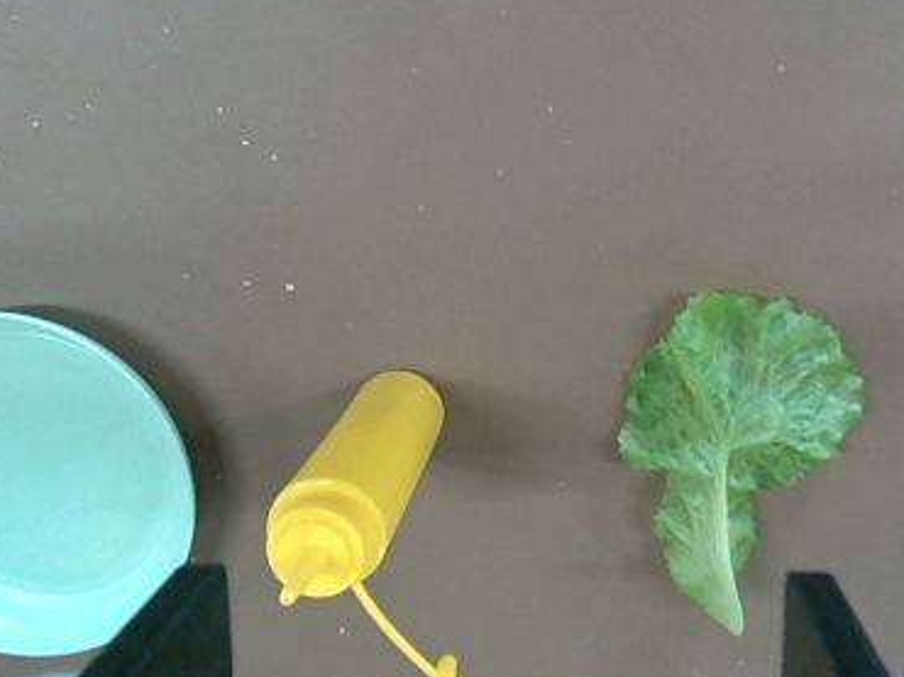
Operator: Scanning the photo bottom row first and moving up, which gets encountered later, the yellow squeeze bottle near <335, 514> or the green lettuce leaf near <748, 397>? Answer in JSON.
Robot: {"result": "the green lettuce leaf"}
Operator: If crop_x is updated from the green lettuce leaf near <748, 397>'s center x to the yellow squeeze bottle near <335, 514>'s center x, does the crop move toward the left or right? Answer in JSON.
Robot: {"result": "left"}
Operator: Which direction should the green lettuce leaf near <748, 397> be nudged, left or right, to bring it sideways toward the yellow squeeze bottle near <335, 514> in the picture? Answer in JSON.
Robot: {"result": "left"}
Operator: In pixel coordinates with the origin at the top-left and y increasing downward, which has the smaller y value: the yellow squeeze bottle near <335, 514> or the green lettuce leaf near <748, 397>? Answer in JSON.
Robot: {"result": "the green lettuce leaf"}
